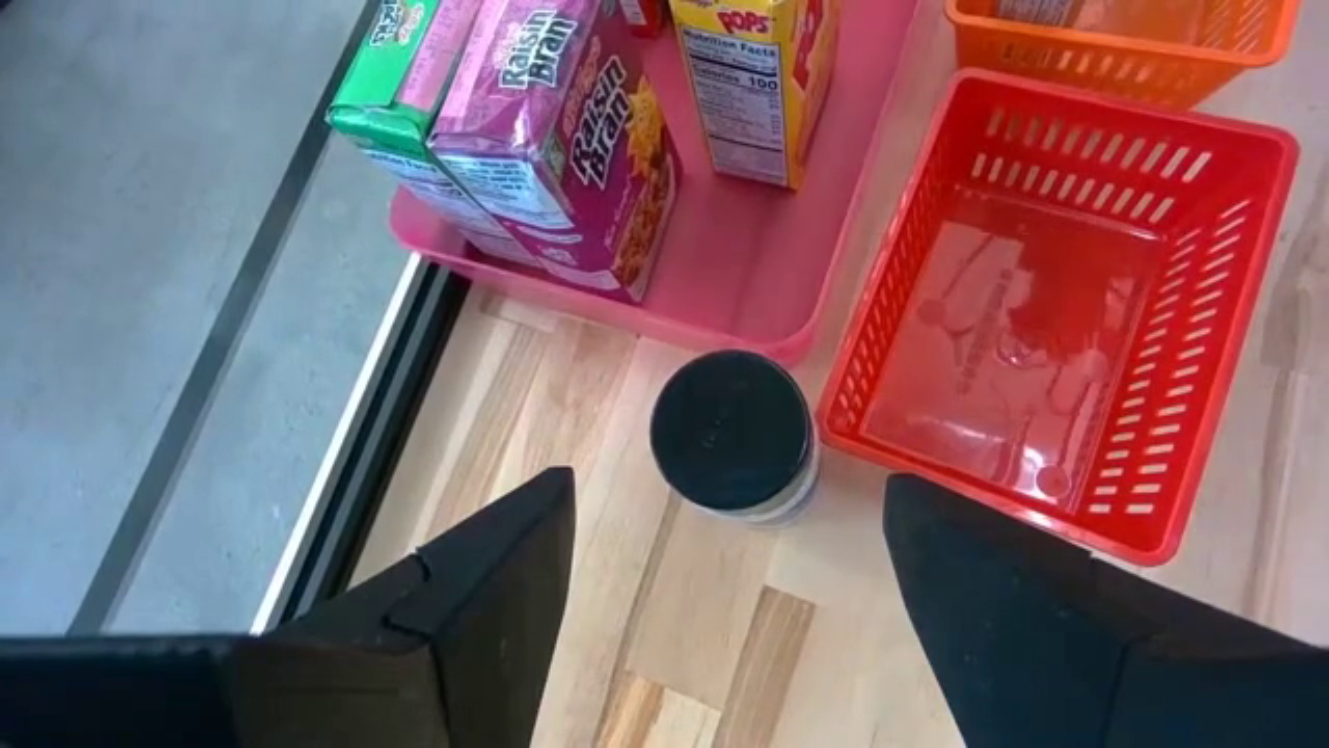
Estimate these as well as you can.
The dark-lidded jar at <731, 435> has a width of 2in.
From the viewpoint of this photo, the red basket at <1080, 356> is 11in away.
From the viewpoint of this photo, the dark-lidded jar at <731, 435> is 7in away.
